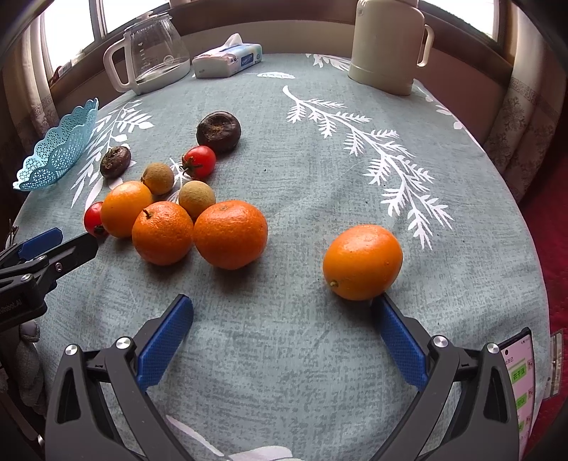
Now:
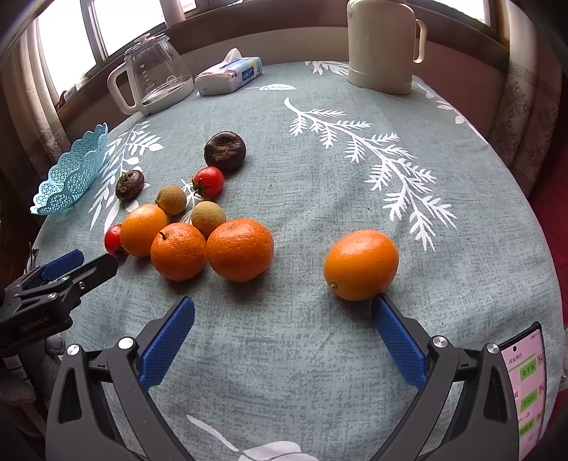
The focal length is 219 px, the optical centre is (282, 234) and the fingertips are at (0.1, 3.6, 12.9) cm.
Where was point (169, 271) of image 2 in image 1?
[152, 254]
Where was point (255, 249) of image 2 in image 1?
[249, 234]
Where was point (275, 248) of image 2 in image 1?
[268, 235]
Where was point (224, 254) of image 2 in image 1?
[214, 237]
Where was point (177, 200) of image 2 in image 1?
[165, 178]
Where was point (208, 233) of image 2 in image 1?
[197, 214]
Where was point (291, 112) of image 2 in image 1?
[290, 100]
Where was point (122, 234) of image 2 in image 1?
[103, 212]
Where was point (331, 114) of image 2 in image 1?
[330, 105]
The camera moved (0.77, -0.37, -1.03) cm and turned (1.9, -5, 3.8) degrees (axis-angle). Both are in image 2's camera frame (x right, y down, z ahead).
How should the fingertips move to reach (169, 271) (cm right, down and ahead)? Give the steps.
Match in image 1: (152, 254)
Lens distortion: too large to triangulate
Depth ≈ 12.4 cm
Right of the camera ≈ -7.1 cm
Down from the camera ≈ 2.4 cm
From the fingertips = (right, down, depth) − fingertips = (-7.1, 2.4, 12.4) − (0.1, 3.6, 12.9) = (-7.2, -1.2, -0.5) cm
If I closed now, would that point be between the fingertips? no
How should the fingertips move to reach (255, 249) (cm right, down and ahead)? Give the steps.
Match in image 1: (249, 234)
Lens distortion: small
Corrected for the turn = (249, 234) rotated by (-1.9, 5, -3.8) degrees = (269, 243)
Disparity in x = 269 − 255 = 14 px
Pixels from centre = 269 − 282 = -13 px
Depth = (focal length × move right − pixels from centre × move ahead) / disparity = (219 × 0.77 − (-13) × (-1.03)) / 14 = (168.63 − 13.39) / 14 = 155.24 / 14 = 11.1 cm
Right of the camera = (x − centre x) × depth / focal length = (255 − 282) × 11.1 / 219 = -1.4 cm
Down from the camera = (y − centre y) × depth / focal length = (249 − 234) × 11.1 / 219 = 0.8 cm
From the fingertips = (right, down, depth) − fingertips = (-1.4, 0.8, 11.1) − (0.1, 3.6, 12.9) = (-1.5, -2.8, -1.8) cm
If I closed now, would that point be between the fingertips? no
